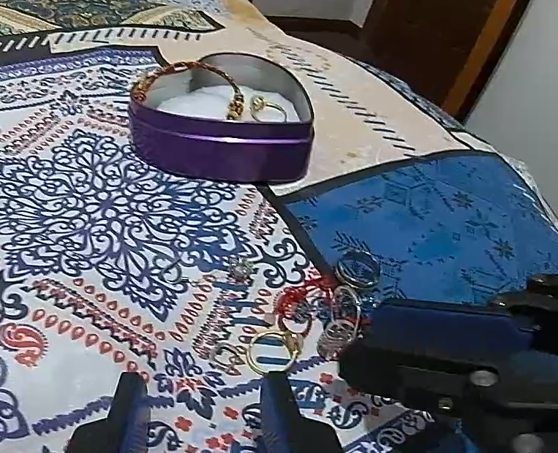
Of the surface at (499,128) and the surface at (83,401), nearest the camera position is the surface at (83,401).
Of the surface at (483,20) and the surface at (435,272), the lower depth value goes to the surface at (435,272).
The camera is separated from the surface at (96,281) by 15.5 cm.
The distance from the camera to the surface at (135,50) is 32.0 cm.
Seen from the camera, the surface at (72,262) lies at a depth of 15.9 cm.
